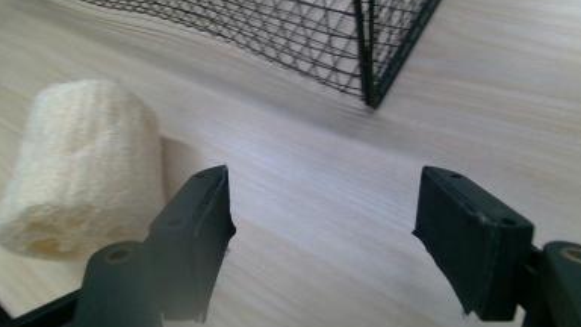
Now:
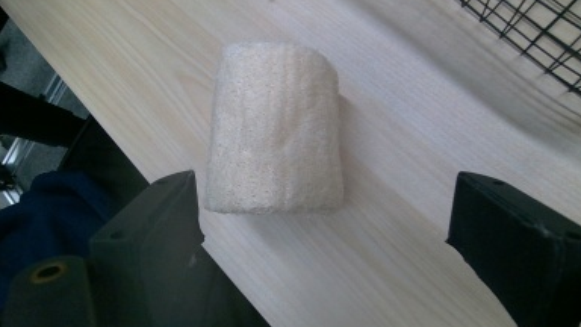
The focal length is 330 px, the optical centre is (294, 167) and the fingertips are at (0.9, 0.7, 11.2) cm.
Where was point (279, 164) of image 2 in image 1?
[65, 166]
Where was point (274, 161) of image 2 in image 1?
[60, 164]
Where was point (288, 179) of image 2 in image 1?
[73, 178]
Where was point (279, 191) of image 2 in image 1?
[60, 188]
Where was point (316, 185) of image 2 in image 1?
[111, 186]
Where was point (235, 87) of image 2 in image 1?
[36, 117]
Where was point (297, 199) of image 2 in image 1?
[83, 196]
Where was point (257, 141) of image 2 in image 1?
[46, 150]
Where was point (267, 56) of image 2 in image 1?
[69, 89]
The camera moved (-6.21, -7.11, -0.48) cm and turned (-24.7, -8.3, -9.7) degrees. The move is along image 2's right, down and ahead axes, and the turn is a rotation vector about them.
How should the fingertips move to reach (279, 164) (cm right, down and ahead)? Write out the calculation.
Match in image 1: (65, 166)
Lens distortion: small
With the camera's turn undone = (65, 166) rotated by (24.7, 8.3, 9.7) degrees = (123, -17)
Disparity in y = -17 - 164 = -181 px
Pixels from centre = -17 - 167 = -184 px
Depth = (focal length · move down - pixels from centre · move ahead) / disparity = (330 · (-7.11) - (-184) · (-0.48)) / (-181) = (-2346.3 - 88.32) / (-181) = -2434.62 / (-181) = 13.5 cm
Right of the camera = (x - centre x) · depth / focal length = (279 - 294) · 13.5 / 330 = -0.6 cm
Down from the camera = (y - centre y) · depth / focal length = (164 - 167) · 13.5 / 330 = -0.1 cm
From the fingertips = (right, down, depth) - fingertips = (-0.6, -0.1, 13.5) - (0.9, 0.7, 11.2) = (-1.5, -0.8, 2.3) cm
Between the fingers? no
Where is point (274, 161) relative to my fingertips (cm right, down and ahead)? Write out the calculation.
Match in image 1: (60, 164)
Lens distortion: small
With the camera's turn undone = (60, 164) rotated by (24.7, 8.3, 9.7) degrees = (118, -20)
Disparity in y = -20 - 161 = -181 px
Pixels from centre = -20 - 167 = -187 px
Depth = (focal length · move down - pixels from centre · move ahead) / disparity = (330 · (-7.11) - (-187) · (-0.48)) / (-181) = (-2346.3 - 89.76) / (-181) = -2436.06 / (-181) = 13.5 cm
Right of the camera = (x - centre x) · depth / focal length = (274 - 294) · 13.5 / 330 = -0.8 cm
Down from the camera = (y - centre y) · depth / focal length = (161 - 167) · 13.5 / 330 = -0.2 cm
From the fingertips = (right, down, depth) - fingertips = (-0.8, -0.2, 13.5) - (0.9, 0.7, 11.2) = (-1.7, -0.9, 2.3) cm
Between the fingers? no
